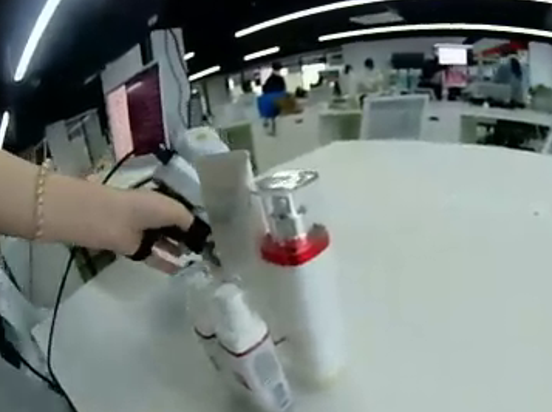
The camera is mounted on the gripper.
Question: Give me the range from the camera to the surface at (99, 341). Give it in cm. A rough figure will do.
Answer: About 37 centimeters from the camera.

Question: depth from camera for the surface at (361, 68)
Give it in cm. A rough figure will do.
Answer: 531 centimeters from the camera.

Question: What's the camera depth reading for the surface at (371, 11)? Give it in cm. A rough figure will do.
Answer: The camera is 482 centimeters from the surface at (371, 11).

